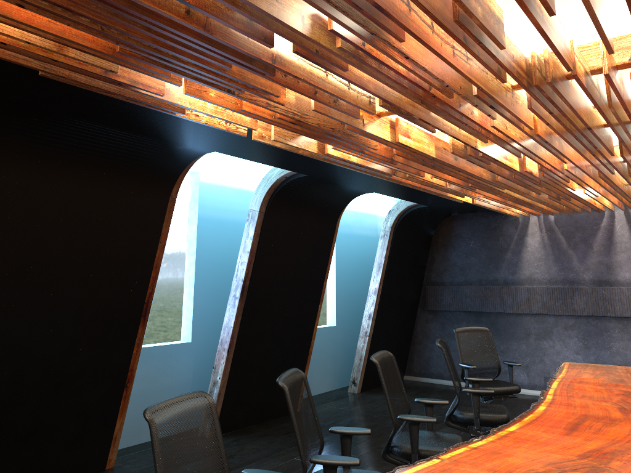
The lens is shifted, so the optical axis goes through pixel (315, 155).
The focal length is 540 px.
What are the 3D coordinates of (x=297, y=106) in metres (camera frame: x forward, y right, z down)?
(3.75, -0.13, -0.34)

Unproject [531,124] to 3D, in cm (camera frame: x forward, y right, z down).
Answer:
(392, 157, -23)

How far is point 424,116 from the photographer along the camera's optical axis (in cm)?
377

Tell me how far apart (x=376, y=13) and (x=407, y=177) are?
12.4 ft

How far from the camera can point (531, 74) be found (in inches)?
128

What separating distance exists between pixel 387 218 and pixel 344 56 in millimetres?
6800

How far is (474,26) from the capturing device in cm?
247

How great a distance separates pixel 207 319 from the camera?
7231mm

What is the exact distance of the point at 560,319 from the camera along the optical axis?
8.87 m

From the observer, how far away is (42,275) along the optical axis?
4.56m

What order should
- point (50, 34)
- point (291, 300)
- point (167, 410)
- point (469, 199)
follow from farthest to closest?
point (469, 199) → point (291, 300) → point (167, 410) → point (50, 34)

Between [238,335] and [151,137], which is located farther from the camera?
[238,335]

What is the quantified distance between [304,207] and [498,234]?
435cm

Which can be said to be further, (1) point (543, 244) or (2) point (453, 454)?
(1) point (543, 244)

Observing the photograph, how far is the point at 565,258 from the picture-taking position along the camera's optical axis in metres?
8.99

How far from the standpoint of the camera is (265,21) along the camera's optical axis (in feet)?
7.74

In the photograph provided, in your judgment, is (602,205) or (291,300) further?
(602,205)

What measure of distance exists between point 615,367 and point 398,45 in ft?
19.2

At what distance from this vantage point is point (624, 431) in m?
3.72

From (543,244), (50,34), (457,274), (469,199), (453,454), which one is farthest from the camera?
(457,274)

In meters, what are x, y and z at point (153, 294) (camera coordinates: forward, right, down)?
(5.51, -1.66, 1.42)

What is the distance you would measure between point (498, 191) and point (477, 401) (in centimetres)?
267

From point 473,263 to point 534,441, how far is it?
21.6 feet
